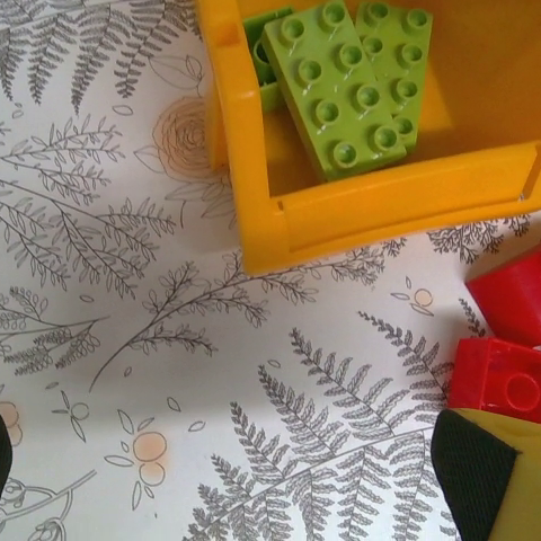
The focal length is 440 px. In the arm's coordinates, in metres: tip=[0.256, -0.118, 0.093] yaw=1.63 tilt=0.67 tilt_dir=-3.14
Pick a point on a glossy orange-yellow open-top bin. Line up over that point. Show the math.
Glossy orange-yellow open-top bin: pixel (490, 158)
Spot straight below the gripper: (210, 402)
Error right in the picture ~ 0.093 m
Error up in the picture ~ 0.080 m
Picture right, in the arm's axes = (cos(yaw), sin(yaw)) = (cos(1.63), sin(1.63)) = (-0.059, 0.998)
Picture up, in the arm's axes = (-sin(yaw), cos(yaw)) = (-0.998, -0.059)
Move = error right * picture right + error up * picture up = 0.093 * (-0.059, 0.998) + 0.080 * (-0.998, -0.059) = (-0.085, 0.088) m
Target = tip + move = (0.256, -0.118) + (-0.085, 0.088) = (0.171, -0.030) m
Length of the move = sqrt((-0.085)**2 + 0.088**2) = 0.122 m
Lined up before the move (within 0.02 m)? 0.122 >= 0.02, so no
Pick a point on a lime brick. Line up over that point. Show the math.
Lime brick: pixel (317, 56)
Spot straight below the gripper: (210, 402)
Error right in the picture ~ 0.039 m
Error up in the picture ~ 0.123 m
Picture right, in the arm's axes = (cos(yaw), sin(yaw)) = (cos(1.63), sin(1.63)) = (-0.059, 0.998)
Picture up, in the arm's axes = (-sin(yaw), cos(yaw)) = (-0.998, -0.059)
Move = error right * picture right + error up * picture up = 0.039 * (-0.059, 0.998) + 0.123 * (-0.998, -0.059) = (-0.125, 0.032) m
Target = tip + move = (0.256, -0.118) + (-0.125, 0.032) = (0.131, -0.086) m
Length of the move = sqrt((-0.125)**2 + 0.032**2) = 0.129 m
Lined up before the move (within 0.02 m)? 0.129 >= 0.02, so no
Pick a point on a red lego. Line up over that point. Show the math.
Red lego: pixel (505, 378)
Spot straight below the gripper: (210, 402)
Error right in the picture ~ 0.104 m
Error up in the picture ~ 0.008 m
Picture right, in the arm's axes = (cos(yaw), sin(yaw)) = (cos(1.63), sin(1.63)) = (-0.059, 0.998)
Picture up, in the arm's axes = (-sin(yaw), cos(yaw)) = (-0.998, -0.059)
Move = error right * picture right + error up * picture up = 0.104 * (-0.059, 0.998) + 0.008 * (-0.998, -0.059) = (-0.014, 0.103) m
Target = tip + move = (0.256, -0.118) + (-0.014, 0.103) = (0.242, -0.015) m
Length of the move = sqrt((-0.014)**2 + 0.103**2) = 0.104 m
Lined up before the move (within 0.02 m)? 0.104 >= 0.02, so no
